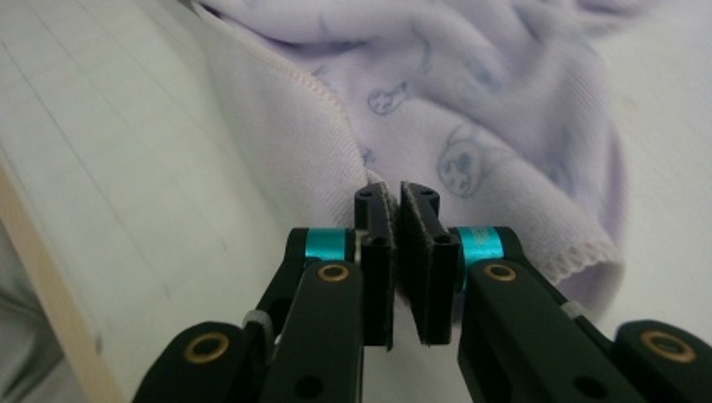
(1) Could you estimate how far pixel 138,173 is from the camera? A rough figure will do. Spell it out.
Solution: fifteen centimetres
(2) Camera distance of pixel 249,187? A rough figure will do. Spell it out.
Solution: fourteen centimetres
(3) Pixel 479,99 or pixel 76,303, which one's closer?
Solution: pixel 76,303
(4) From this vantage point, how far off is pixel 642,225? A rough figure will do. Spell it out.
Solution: thirteen centimetres
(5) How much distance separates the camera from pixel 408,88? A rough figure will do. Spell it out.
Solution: sixteen centimetres
